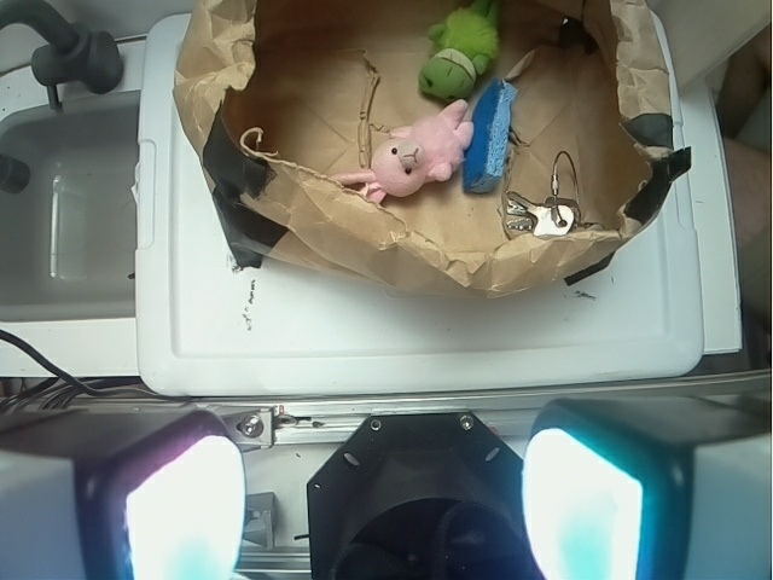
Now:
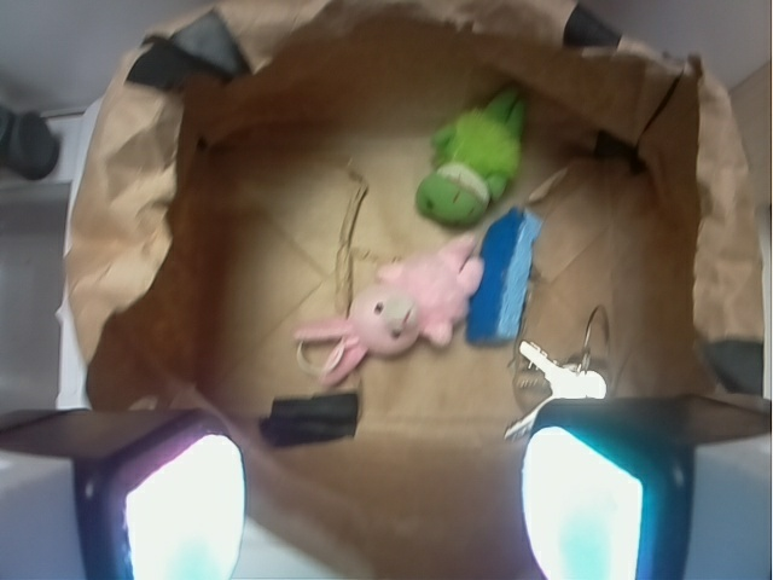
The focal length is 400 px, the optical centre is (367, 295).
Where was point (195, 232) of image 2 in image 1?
[244, 116]
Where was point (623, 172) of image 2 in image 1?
[581, 54]
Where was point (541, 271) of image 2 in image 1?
[520, 135]
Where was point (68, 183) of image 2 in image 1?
[134, 90]
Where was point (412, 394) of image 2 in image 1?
[422, 233]
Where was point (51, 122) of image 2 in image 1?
[118, 45]
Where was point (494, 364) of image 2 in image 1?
[487, 208]
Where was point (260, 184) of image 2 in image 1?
[294, 77]
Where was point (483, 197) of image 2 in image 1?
[470, 72]
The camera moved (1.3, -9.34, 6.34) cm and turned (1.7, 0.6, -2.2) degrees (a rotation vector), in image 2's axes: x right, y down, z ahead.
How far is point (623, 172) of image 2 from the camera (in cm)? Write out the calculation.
Same point in image 1: (581, 54)
Lens distortion: too large to triangulate
Estimated depth ≈ 22.8 cm
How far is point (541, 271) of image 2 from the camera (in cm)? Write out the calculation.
Same point in image 1: (520, 135)
Lens distortion: small
Corrected for the turn = (520, 135) rotated by (-1.7, -0.6, 2.2) degrees = (519, 155)
Disparity in y = 155 - 271 = -116 px
Pixels from centre = 155 - 295 = -140 px
Depth = (focal length × move down - pixels from centre × move ahead) / disparity = (400 × (-9.34) - (-140) × 6.34) / (-116) = (-3736 - (-887.6)) / (-116) = -2848.4 / (-116) = 24.6 cm
